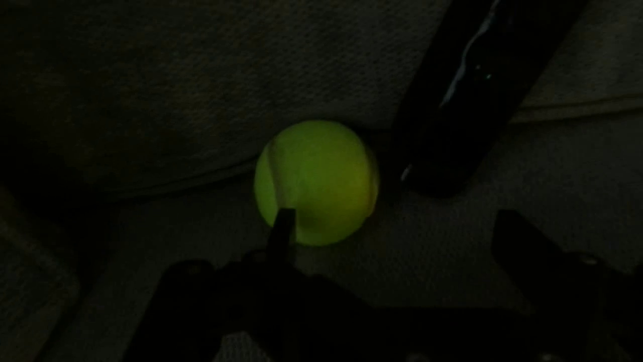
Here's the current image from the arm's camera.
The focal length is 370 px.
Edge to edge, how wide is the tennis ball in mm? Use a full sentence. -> In reality, the tennis ball is 58 millimeters wide.
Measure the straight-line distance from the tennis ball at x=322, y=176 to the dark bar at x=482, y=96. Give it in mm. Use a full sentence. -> The vector from the tennis ball to the dark bar has a length of 75 millimeters.
